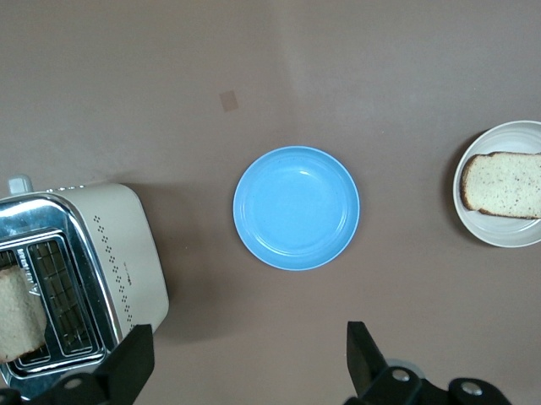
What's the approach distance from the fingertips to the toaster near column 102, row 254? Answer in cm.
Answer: about 22.2 centimeters
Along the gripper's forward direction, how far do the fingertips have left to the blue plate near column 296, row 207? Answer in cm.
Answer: about 37.1 centimeters
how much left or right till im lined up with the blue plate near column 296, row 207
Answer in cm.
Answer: 4.7 centimeters right
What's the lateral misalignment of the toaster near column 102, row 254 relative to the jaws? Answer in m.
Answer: 0.193 meters left
